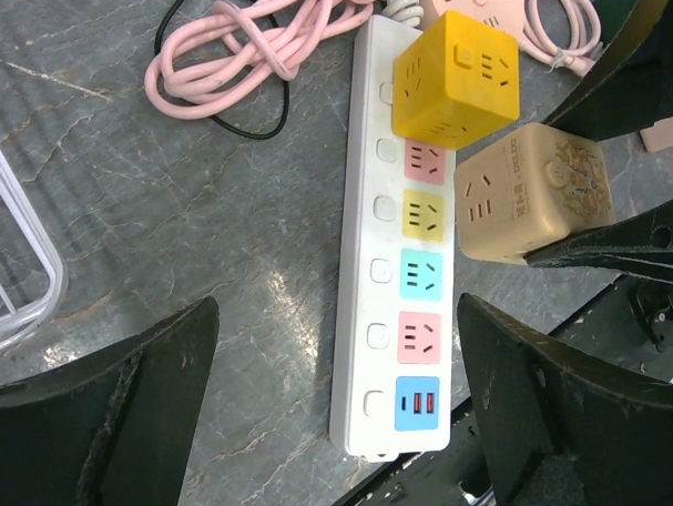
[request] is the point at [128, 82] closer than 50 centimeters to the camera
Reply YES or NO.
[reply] YES.
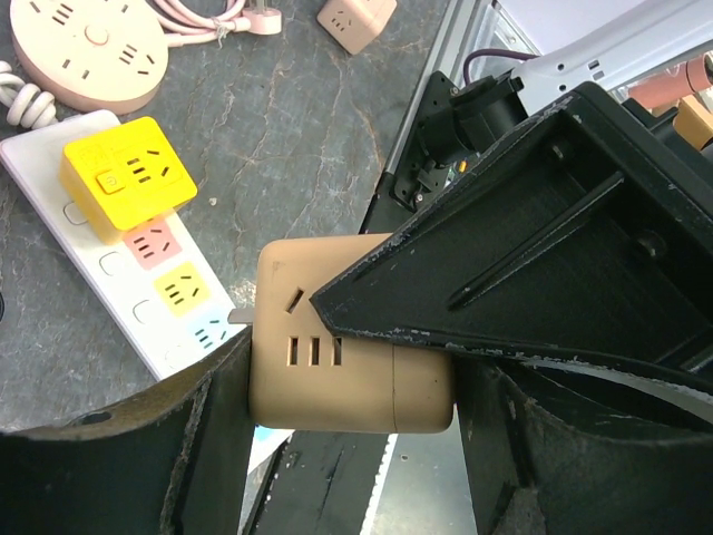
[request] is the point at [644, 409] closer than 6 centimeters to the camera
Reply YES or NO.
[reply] NO.
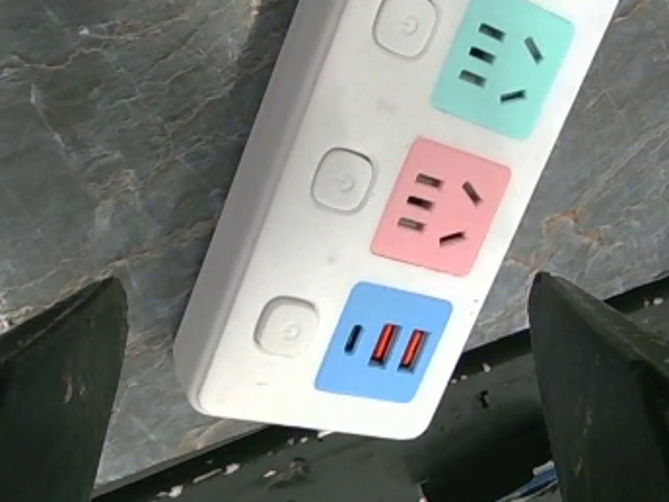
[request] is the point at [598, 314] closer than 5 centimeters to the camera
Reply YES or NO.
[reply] NO.
